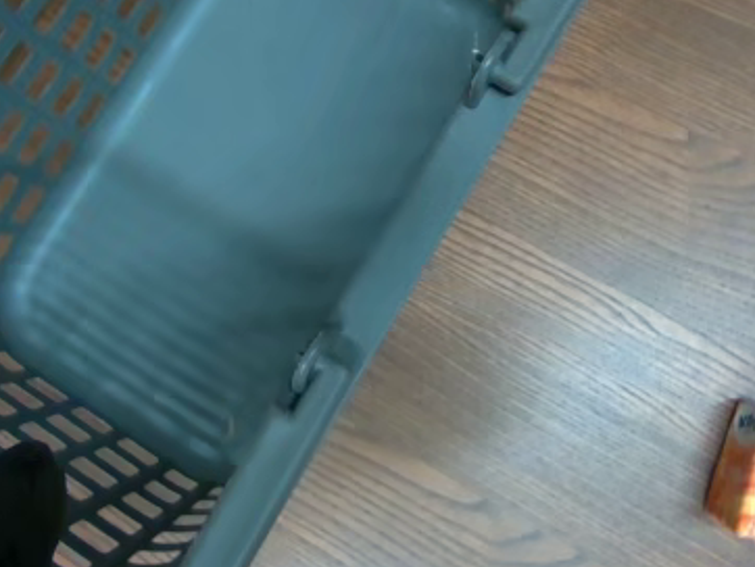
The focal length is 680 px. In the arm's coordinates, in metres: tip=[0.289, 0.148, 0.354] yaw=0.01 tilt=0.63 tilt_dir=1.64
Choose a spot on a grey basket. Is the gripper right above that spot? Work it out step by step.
Grey basket: at (122, 142)
Spot straight below the gripper: (447, 388)
Offset right in the picture ≈ -0.222 m
Offset up in the picture ≈ 0.163 m
Picture right, in the arm's axes = (cos(yaw), sin(yaw)) = (cos(0.01), sin(0.01)) = (1.000, 0.010)
Picture up, in the arm's axes = (-sin(yaw), cos(yaw)) = (-0.010, 1.000)
Move = offset right × picture right + offset up × picture up = -0.222 × (1.000, 0.010) + 0.163 × (-0.010, 1.000) = (-0.224, 0.161) m
New position = tip + move = (0.289, 0.148) + (-0.224, 0.161) = (0.065, 0.309) m
Distance to move = √((-0.224)² + 0.161²) = 0.276 m
Lined up (within 0.02 m)? 0.276 ≥ 0.02, so no
